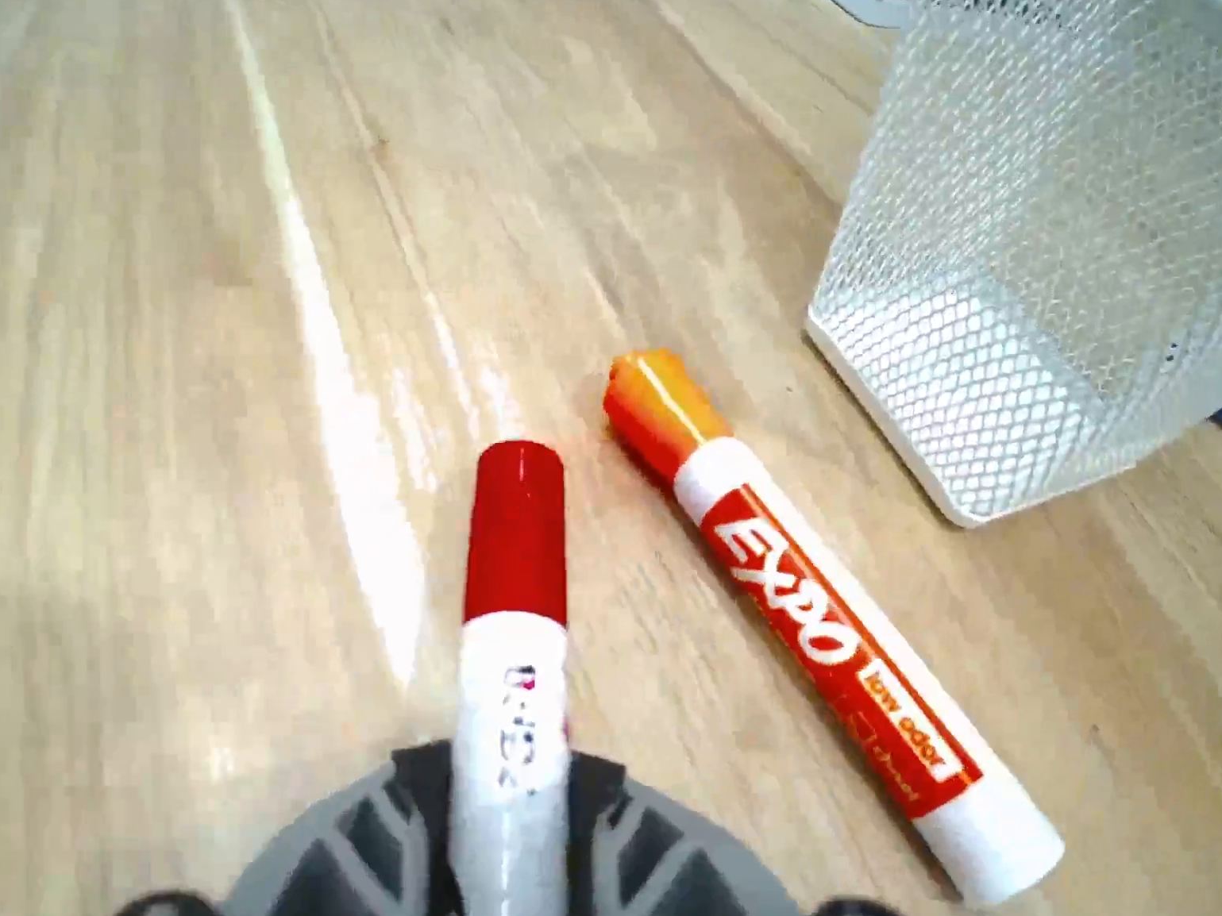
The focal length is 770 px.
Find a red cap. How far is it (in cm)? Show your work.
Pixel: (515, 572)
Endpoints: (470, 530), (565, 534)
Size in the image = √((565 - 470)² + (534 - 530)²) = 95 px
Actual size ≈ 1.6 cm
Depth = focal length × actual size / size in the image = 770 × 1.6 / 95 = 13.0 cm
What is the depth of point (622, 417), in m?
0.16
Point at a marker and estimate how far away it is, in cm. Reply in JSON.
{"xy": [938, 769], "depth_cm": 12.0}
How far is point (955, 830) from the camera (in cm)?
11.8
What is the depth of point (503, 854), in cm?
10.0
